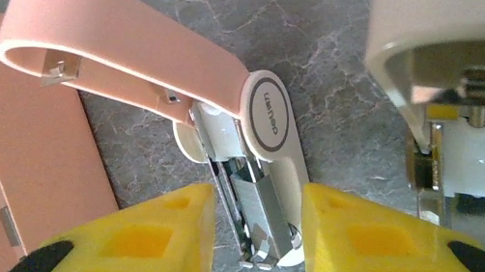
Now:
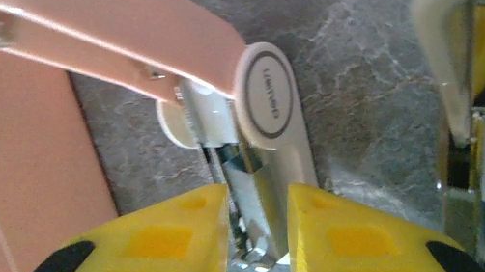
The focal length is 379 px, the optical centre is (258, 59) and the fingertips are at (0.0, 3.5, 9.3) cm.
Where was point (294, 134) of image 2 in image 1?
[291, 148]
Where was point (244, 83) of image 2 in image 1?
[249, 105]
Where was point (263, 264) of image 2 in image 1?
[266, 264]
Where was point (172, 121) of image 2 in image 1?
[185, 139]
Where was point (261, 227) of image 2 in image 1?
[264, 230]
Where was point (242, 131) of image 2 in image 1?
[248, 146]
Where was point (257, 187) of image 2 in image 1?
[259, 195]
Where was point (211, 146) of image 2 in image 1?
[218, 160]
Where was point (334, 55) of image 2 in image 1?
[323, 80]
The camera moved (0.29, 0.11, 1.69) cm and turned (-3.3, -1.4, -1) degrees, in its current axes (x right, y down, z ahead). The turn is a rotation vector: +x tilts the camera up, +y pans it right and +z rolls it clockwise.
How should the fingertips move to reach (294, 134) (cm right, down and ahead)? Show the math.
In image 1: (291, 148)
Lens distortion: small
Corrected for the turn = (291, 148) rotated by (3.3, 1.4, 1) degrees = (299, 126)
Shift in y = 126 − 134 = -8 px, too small to triangulate
Depth ≈ 9.9 cm
Right of the camera = (x − centre x) × depth / focal length = (294 − 258) × 9.9 / 379 = 0.9 cm
Down from the camera = (y − centre y) × depth / focal length = (134 − 59) × 9.9 / 379 = 2.0 cm
From the fingertips = (right, down, depth) − fingertips = (0.9, 2.0, 9.9) − (0.0, 3.5, 9.3) = (0.9, -1.5, 0.6) cm
If I closed now, would that point be between the fingertips? maybe
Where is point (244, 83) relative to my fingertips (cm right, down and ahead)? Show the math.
In image 1: (249, 105)
Lens distortion: small
Corrected for the turn = (249, 105) rotated by (3.3, 1.4, 1) degrees = (258, 83)
Shift in x = 258 − 244 = 14 px
Pixels from centre = 258 − 258 = 0 px
Depth = (focal length × move right − pixels from centre × move ahead) / shift = (379 × 0.29 − 0 × 1.69) / 14 = (109.91 − 0) / 14 = 109.91 / 14 = 7.9 cm
Right of the camera = (x − centre x) × depth / focal length = (244 − 258) × 7.9 / 379 = -0.3 cm
Down from the camera = (y − centre y) × depth / focal length = (83 − 59) × 7.9 / 379 = 0.5 cm
From the fingertips = (right, down, depth) − fingertips = (-0.3, 0.5, 7.9) − (0.0, 3.5, 9.3) = (-0.3, -3.0, -1.4) cm
If I closed now, would that point be between the fingertips? no
